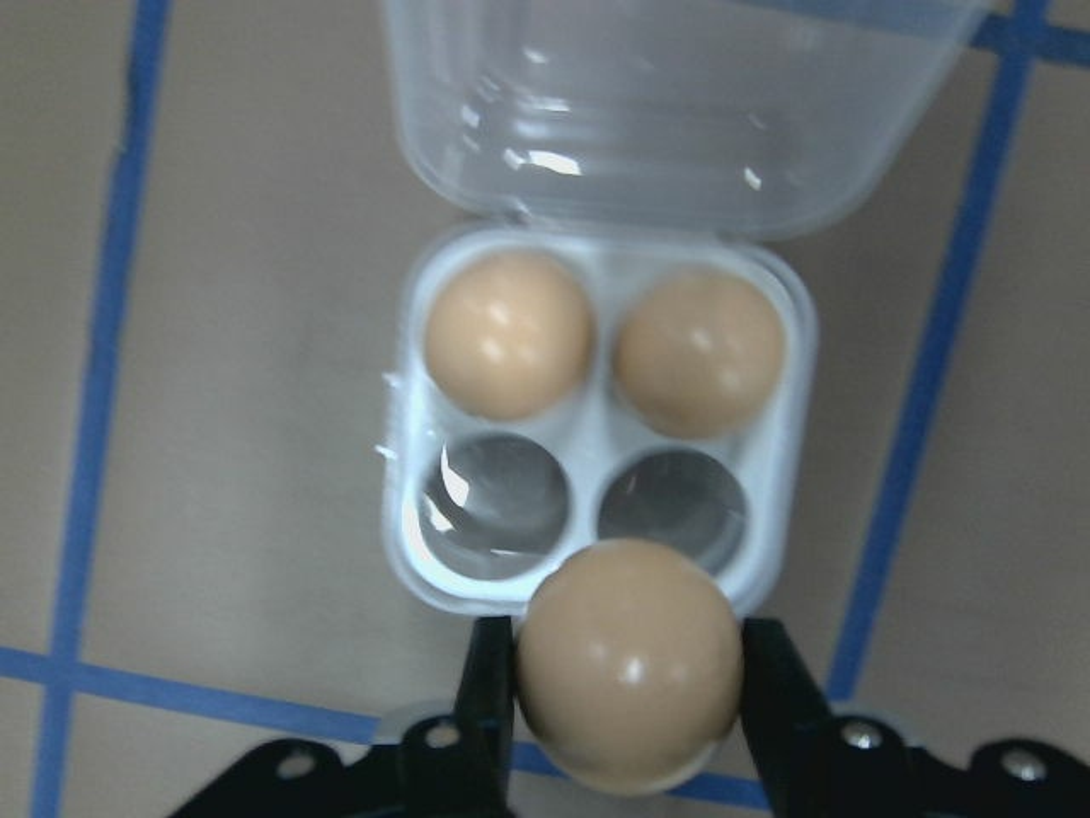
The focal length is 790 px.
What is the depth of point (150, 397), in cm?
23.5
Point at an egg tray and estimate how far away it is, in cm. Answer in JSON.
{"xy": [576, 476], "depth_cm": 20.8}
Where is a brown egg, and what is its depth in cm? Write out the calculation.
Location: (508, 336)
Edge pixels: (440, 385), (579, 286)
Apparent span = √((579 - 440)² + (385 - 286)²) = 171 px
Real span ≈ 4.0 cm
Distance = focal length · real span / apparent span = 790 · 4.0 / 171 = 18.5 cm
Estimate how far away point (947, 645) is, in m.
0.243
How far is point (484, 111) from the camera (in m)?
0.220
